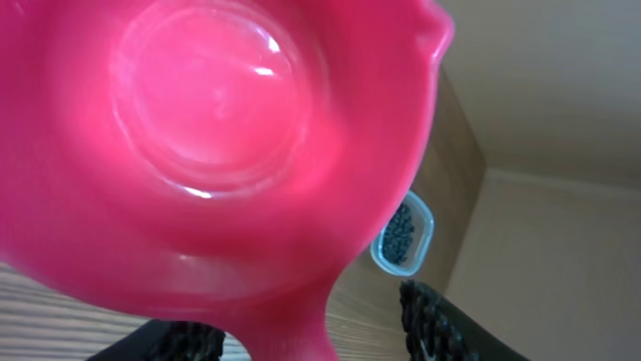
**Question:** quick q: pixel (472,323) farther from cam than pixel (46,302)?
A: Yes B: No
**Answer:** B

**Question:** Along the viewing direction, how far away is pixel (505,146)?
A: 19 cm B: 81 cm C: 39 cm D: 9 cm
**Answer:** B

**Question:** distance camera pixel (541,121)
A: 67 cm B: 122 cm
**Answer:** A

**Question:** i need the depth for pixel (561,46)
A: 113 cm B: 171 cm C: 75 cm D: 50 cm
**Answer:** D

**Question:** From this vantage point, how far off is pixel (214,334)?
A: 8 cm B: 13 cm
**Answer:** A

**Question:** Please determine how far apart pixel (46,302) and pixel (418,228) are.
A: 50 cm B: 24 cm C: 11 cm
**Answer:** A

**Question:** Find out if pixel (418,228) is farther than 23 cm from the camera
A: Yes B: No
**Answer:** A

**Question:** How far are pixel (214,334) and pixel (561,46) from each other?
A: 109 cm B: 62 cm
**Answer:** B

